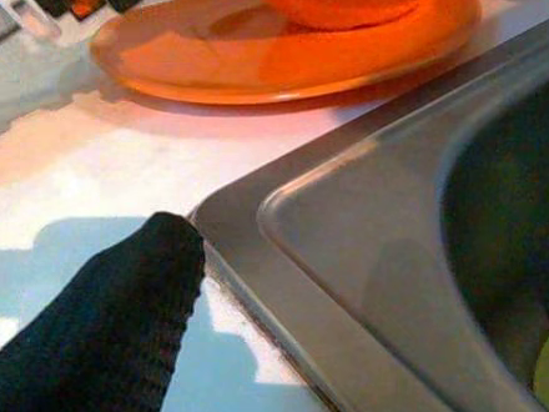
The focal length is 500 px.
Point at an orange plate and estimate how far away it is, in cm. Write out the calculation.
Position in the image: (212, 46)
Opposite edges: (91, 50), (469, 33)
Span in pixels = √((469 − 91)² + (50 − 33)²) = 378 px
Real span ≈ 21.3 cm
Depth = focal length × real span ÷ span in pixels = 500 × 21.3 ÷ 378 = 28.2 cm
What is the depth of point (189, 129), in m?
0.243
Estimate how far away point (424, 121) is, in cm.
21.7
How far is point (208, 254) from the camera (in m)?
0.170
